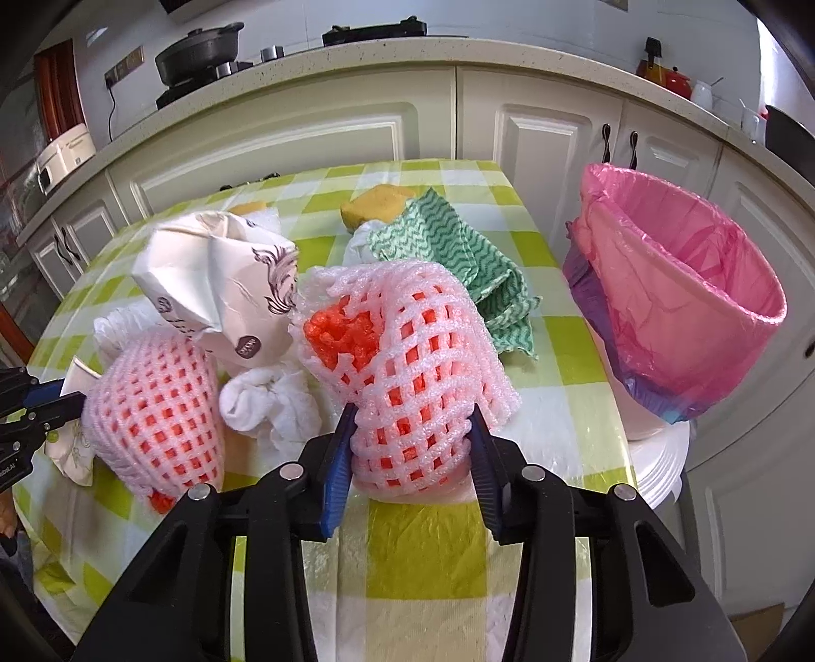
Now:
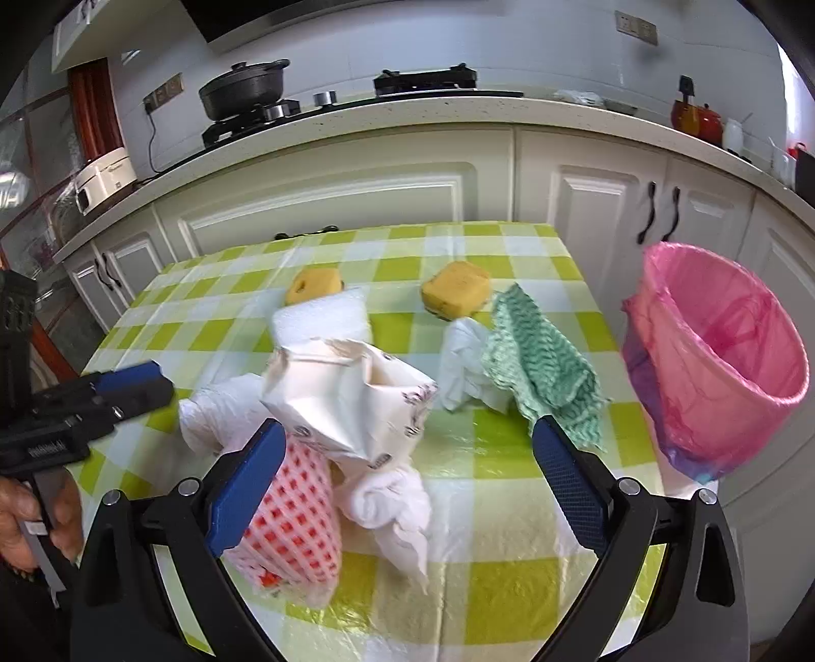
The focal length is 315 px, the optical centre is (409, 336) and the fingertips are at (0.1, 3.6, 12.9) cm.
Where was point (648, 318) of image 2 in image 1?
[587, 225]
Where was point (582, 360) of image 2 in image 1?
[506, 260]
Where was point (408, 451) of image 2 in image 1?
[291, 346]
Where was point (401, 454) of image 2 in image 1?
[274, 343]
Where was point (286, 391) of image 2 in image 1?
[149, 259]
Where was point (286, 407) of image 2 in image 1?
[148, 276]
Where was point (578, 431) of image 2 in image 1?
[505, 339]
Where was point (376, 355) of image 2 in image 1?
[237, 221]
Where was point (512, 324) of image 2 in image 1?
[427, 230]
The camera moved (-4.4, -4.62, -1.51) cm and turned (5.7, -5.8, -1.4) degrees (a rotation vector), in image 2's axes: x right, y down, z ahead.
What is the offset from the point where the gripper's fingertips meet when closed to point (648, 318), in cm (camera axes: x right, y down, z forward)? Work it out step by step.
Same point in image 1: (587, 225)
Lens distortion: too large to triangulate
Depth by eye ≈ 20.8 cm
Right of the camera ≈ 20.1 cm
Down from the camera ≈ -1.6 cm
From the fingertips = (right, down, depth) - fingertips = (20.1, -1.6, 20.8) - (0.1, 3.6, 12.9) = (20.0, -5.2, 7.9) cm
Is that point where the fingertips would close? no
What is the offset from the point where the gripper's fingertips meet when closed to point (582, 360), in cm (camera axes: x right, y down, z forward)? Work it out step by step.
Same point in image 1: (506, 260)
Lens distortion: too large to triangulate
Depth by eye ≈ 20.5 cm
Right of the camera ≈ 12.7 cm
Down from the camera ≈ 1.8 cm
From the fingertips = (right, down, depth) - fingertips = (12.7, 1.8, 20.5) - (0.1, 3.6, 12.9) = (12.6, -1.8, 7.6) cm
Is that point where the fingertips would close? no
